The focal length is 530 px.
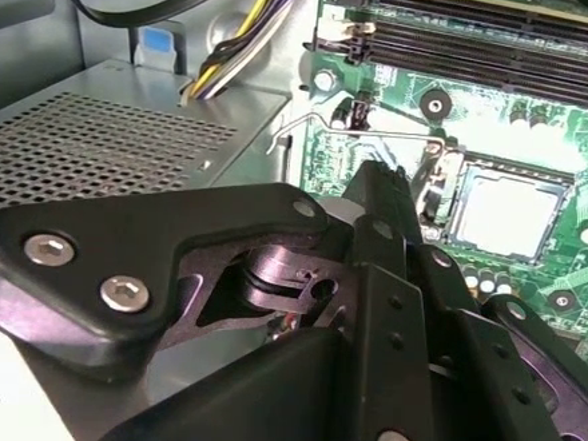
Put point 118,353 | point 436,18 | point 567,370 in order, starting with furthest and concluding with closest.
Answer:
1. point 436,18
2. point 567,370
3. point 118,353

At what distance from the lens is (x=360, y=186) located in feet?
0.491

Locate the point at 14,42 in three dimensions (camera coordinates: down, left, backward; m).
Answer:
(-0.068, 0.106, -0.210)

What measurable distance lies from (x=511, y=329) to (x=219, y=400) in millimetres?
70

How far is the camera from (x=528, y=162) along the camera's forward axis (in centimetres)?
19.8

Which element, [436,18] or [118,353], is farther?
[436,18]

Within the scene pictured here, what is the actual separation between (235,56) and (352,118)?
4.9cm

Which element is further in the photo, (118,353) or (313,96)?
(313,96)

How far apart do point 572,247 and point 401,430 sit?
7.03 inches

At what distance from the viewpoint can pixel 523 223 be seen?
20.6 centimetres

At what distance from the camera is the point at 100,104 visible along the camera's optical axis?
201mm

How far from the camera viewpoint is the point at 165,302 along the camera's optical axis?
0.243 ft

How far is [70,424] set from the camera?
0.208 feet

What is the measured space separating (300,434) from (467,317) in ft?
0.150

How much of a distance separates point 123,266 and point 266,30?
0.139m

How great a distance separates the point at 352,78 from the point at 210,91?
5.5cm

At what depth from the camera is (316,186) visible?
233 millimetres

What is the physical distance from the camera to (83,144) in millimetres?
175

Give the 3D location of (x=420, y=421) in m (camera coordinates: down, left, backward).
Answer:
(0.026, -0.016, -0.067)

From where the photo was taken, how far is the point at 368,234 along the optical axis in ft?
0.396

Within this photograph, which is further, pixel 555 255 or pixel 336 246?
pixel 555 255

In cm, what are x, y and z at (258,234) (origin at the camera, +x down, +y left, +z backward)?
(0.3, 0.6, -10.0)

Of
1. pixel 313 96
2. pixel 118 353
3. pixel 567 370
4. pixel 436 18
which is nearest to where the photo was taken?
pixel 118 353
